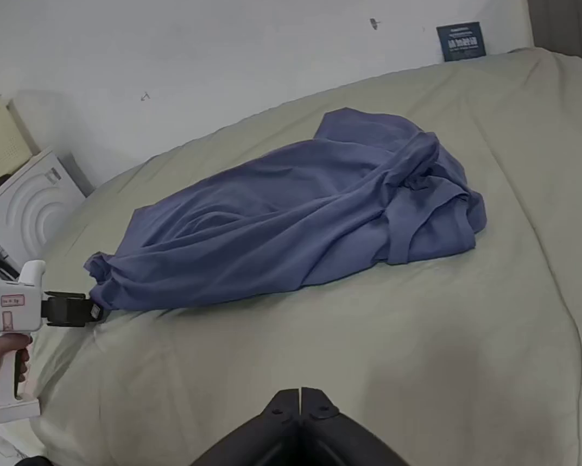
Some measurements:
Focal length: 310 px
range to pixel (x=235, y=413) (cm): 23.0
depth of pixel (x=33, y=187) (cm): 112.9
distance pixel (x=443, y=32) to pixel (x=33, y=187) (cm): 185.6
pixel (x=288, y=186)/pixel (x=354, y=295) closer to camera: pixel (x=354, y=295)
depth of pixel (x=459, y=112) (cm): 48.9
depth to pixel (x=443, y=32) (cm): 89.3
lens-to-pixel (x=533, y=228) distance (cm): 25.2
